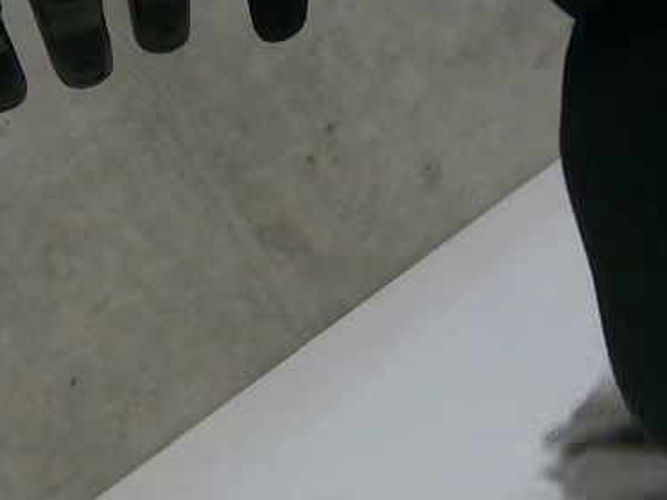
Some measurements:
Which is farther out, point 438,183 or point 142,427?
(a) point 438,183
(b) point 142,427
(a)
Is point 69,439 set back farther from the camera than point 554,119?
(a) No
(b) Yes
(a)
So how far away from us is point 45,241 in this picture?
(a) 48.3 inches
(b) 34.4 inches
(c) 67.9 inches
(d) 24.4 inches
(d)
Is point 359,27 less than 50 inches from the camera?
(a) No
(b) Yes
(b)
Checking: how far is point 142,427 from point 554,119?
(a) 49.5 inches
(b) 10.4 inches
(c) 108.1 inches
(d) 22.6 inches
(d)
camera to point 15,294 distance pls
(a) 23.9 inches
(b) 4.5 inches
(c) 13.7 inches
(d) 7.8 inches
(a)
